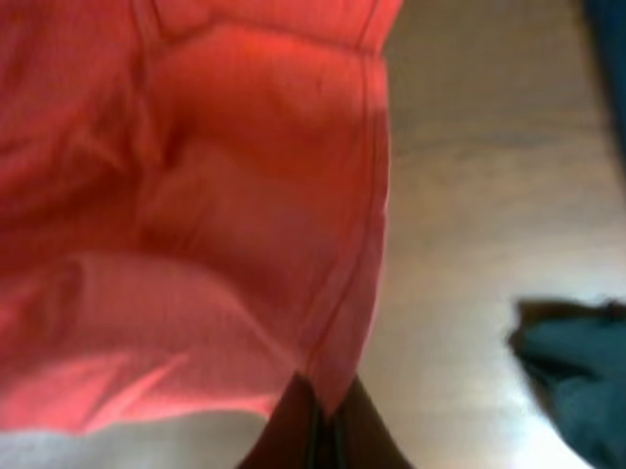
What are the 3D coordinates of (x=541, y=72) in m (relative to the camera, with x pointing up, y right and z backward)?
(0.109, 0.154, -0.279)

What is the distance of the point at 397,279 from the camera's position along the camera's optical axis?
1.022 ft

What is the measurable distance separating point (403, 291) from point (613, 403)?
0.168 m

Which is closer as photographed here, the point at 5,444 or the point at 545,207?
the point at 545,207

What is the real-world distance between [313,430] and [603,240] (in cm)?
29.8

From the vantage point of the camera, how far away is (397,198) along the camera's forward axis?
0.305 meters

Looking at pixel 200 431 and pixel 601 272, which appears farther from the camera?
pixel 200 431

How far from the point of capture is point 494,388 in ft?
1.017

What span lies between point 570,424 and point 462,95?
0.781ft

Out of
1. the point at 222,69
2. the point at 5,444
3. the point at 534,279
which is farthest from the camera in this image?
the point at 5,444

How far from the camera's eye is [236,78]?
274mm

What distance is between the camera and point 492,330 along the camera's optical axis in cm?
30.5

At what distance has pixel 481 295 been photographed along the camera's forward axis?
0.303m

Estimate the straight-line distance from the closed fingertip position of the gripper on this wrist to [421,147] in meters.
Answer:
0.236

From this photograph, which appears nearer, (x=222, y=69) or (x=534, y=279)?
(x=222, y=69)

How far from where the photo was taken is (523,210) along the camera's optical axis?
0.291 meters

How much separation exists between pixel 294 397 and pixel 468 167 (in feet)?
0.845

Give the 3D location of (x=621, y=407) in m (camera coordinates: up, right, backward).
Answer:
(-0.124, 0.220, -0.294)

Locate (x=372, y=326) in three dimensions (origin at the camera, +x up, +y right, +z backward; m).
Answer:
(-0.069, 0.045, -0.318)

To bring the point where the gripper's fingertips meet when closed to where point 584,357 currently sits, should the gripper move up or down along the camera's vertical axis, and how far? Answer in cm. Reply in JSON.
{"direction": "down", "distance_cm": 5.2}

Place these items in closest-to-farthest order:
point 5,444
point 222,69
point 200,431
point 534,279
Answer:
point 222,69 → point 534,279 → point 200,431 → point 5,444

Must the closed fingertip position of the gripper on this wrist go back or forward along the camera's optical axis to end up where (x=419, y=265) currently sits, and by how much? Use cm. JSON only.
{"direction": "forward", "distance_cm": 21.3}

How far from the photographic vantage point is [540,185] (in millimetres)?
288

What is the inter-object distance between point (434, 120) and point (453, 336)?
0.517 feet

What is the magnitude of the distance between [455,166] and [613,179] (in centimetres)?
10.5

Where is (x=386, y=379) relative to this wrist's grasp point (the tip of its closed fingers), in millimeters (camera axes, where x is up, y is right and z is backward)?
(-77, 54, -227)

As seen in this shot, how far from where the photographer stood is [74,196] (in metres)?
0.289
